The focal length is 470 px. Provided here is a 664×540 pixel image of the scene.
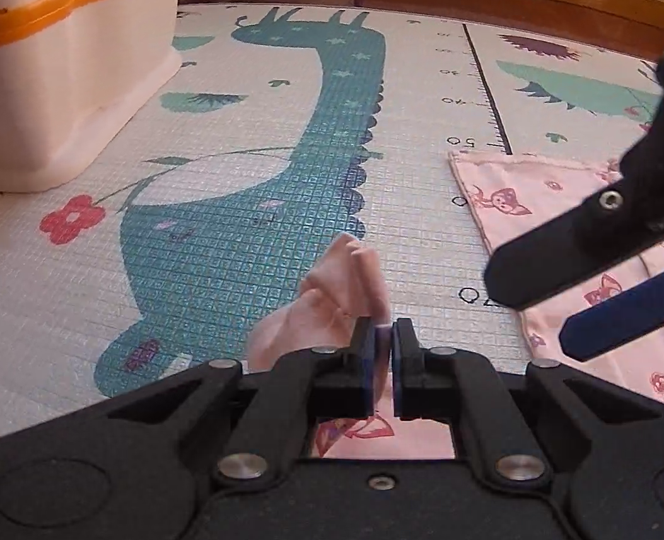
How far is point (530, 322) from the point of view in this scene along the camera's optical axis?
0.860 feet

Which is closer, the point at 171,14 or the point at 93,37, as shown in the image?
the point at 93,37

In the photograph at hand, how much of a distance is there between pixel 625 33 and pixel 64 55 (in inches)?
52.26

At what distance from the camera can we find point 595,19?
43.73 inches

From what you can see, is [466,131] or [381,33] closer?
[466,131]

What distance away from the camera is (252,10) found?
34.65 inches

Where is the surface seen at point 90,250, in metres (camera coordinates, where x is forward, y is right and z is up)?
(0.312, -0.178, 0.010)

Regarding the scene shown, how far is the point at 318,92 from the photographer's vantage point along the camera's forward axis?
1.701 ft

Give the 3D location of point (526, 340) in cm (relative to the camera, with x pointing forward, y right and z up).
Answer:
(25.4, 11.1, -4.3)

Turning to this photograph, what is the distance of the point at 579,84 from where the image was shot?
0.590 m

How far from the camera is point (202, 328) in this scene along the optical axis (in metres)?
0.263

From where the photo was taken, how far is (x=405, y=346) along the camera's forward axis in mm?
119

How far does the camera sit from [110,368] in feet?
0.788

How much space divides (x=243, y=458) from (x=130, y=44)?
0.510 m

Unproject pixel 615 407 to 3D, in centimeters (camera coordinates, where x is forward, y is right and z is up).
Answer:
(7.4, 5.2, -2.8)

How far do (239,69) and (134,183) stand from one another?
0.963 ft

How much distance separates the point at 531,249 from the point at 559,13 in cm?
135.2

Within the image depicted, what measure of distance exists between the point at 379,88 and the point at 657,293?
46.8cm

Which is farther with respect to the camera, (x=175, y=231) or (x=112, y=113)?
(x=112, y=113)

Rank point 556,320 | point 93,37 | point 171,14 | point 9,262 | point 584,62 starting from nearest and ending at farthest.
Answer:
point 556,320 < point 9,262 < point 93,37 < point 171,14 < point 584,62

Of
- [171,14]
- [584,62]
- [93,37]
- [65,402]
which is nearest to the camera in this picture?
[65,402]

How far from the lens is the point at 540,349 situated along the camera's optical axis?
247 mm

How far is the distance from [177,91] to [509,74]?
45.8 centimetres
